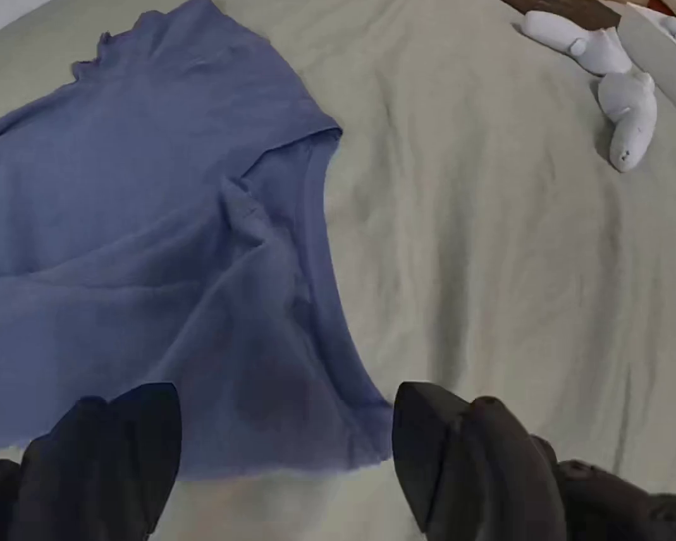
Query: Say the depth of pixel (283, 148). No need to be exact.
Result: 23 cm
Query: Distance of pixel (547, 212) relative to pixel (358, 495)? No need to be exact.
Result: 20 cm
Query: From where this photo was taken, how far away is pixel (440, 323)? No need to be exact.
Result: 18 cm
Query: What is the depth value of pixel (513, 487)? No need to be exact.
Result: 6 cm
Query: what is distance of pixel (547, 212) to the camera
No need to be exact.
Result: 21 cm
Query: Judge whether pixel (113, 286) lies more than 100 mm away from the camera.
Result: Yes
